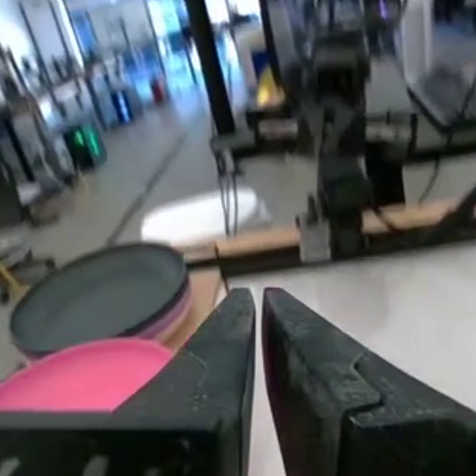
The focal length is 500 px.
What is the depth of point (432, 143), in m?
1.058
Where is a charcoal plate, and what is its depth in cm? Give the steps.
Location: (101, 293)
Edges: (11, 313), (190, 283)
Apparent size = sqrt((190 - 11)**2 + (313 - 283)**2) = 181 px
Physical size ~ 19.8 cm
Distance from the camera = focal length * physical size / apparent size = 500 * 19.8 / 181 = 54.7 cm
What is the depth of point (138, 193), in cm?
375.5
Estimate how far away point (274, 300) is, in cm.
9.8
